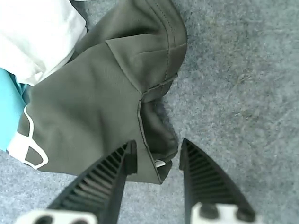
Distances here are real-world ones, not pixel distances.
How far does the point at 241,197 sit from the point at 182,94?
154 mm

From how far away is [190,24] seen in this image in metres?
0.21

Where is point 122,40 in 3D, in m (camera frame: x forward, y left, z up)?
(0.183, 0.023, 0.062)

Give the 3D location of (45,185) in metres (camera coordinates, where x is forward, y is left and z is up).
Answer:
(0.257, 0.125, -0.089)

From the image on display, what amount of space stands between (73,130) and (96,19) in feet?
0.39

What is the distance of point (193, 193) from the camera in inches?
3.39

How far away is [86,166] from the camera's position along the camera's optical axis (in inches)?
7.03

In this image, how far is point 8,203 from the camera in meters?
0.26

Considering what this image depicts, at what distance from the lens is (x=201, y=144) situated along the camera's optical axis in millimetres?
238

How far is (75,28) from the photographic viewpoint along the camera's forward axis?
197 mm

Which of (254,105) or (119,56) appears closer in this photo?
(119,56)

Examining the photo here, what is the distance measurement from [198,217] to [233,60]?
0.605 ft

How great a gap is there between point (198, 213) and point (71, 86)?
0.13 meters

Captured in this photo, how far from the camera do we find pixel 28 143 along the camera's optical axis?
0.17 meters

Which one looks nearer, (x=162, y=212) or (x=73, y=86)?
(x=73, y=86)

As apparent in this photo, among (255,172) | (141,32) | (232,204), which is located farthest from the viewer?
(255,172)

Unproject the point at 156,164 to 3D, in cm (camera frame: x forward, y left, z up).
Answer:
(20.5, -0.7, -5.1)

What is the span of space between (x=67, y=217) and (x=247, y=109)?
209 millimetres

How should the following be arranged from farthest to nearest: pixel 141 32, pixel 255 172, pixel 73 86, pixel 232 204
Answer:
pixel 255 172 > pixel 141 32 > pixel 73 86 > pixel 232 204

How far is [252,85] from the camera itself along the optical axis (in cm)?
22.3

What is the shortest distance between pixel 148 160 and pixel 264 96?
0.14 meters

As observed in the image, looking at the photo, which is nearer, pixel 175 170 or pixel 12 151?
pixel 12 151

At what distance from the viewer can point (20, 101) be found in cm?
20.6
